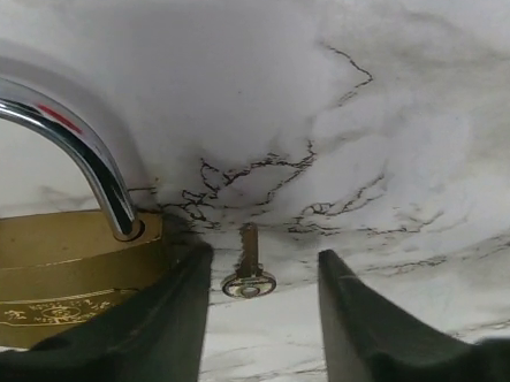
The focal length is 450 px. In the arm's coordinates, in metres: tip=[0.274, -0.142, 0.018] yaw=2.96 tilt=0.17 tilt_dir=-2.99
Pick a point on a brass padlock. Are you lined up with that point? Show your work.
Brass padlock: at (24, 277)
Going straight down, the gripper lands at: (262, 246)
Gap right in the image ≈ -0.064 m
Gap up in the image ≈ 0.022 m (measured in the arm's xy plane; from this camera angle, the point appears below the landing spot)
Image right, in the arm's axes = (cos(yaw), sin(yaw)) = (cos(2.96), sin(2.96)) = (-0.984, 0.181)
Image up, in the arm's axes = (-sin(yaw), cos(yaw)) = (-0.181, -0.984)
Move = gap right × image right + gap up × image up = -0.064 × (-0.984, 0.181) + 0.022 × (-0.181, -0.984) = (0.059, -0.033) m
Goal = tip + move = (0.274, -0.142) + (0.059, -0.033) = (0.333, -0.175) m
Distance to move = √(0.059² + (-0.033)²) = 0.068 m
Lined up (within 0.02 m)? 0.068 ≥ 0.02, so no
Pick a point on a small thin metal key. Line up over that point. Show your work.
Small thin metal key: at (250, 281)
Going straight down, the gripper lands at: (262, 246)
Gap right in the image ≈ -0.005 m
Gap up in the image ≈ -0.021 m
Image right, in the arm's axes = (cos(yaw), sin(yaw)) = (cos(2.96), sin(2.96)) = (-0.984, 0.181)
Image up, in the arm's axes = (-sin(yaw), cos(yaw)) = (-0.181, -0.984)
Move = gap right × image right + gap up × image up = -0.005 × (-0.984, 0.181) + (-0.021) × (-0.181, -0.984) = (0.009, 0.020) m
Goal = tip + move = (0.274, -0.142) + (0.009, 0.020) = (0.283, -0.122) m
Distance to move = √(0.009² + 0.020²) = 0.022 m
Lined up before moving (within 0.02 m)? 0.022 ≥ 0.02, so no
